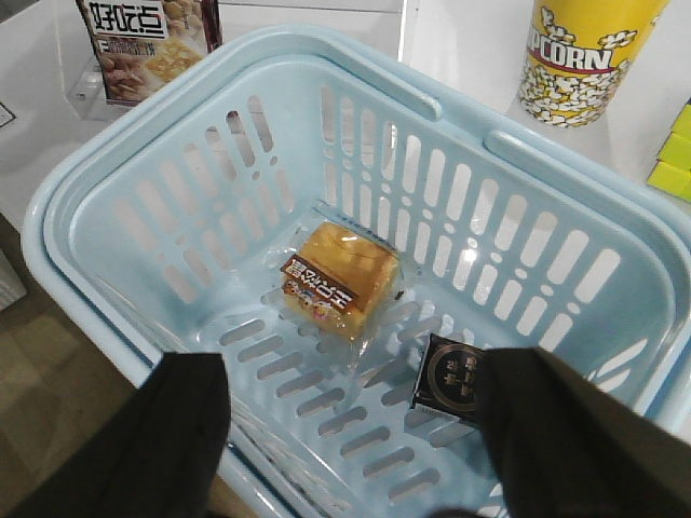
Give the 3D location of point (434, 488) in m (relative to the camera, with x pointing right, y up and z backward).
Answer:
(0.064, -0.167, -0.369)

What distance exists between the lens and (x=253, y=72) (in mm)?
352

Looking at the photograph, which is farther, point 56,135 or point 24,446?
point 24,446

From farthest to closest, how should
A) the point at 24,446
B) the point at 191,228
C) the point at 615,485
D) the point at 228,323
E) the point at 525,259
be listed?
the point at 24,446 > the point at 228,323 > the point at 191,228 > the point at 525,259 > the point at 615,485

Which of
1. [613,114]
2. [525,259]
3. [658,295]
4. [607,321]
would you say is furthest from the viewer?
[613,114]

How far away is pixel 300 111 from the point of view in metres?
0.390

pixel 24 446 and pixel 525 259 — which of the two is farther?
pixel 24 446

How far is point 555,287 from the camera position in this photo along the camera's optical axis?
1.108ft

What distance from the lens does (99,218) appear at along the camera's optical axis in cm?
31.2

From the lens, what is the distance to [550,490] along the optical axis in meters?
0.078

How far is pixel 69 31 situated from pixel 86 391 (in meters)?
0.819

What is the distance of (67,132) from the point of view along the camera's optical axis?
569 mm

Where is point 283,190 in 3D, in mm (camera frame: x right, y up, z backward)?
(-49, 47, -443)

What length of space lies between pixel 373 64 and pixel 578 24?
0.207 metres

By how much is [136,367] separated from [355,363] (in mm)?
212

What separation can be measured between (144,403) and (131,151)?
0.829 feet

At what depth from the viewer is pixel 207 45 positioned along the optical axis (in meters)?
0.501

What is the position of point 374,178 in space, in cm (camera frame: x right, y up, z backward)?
(2.4, 5.1, -39.8)

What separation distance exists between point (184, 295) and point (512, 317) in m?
0.251

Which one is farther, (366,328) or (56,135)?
(56,135)

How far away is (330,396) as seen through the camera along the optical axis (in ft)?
1.331

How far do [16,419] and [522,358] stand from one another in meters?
1.338

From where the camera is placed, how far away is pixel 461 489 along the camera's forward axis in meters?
0.367
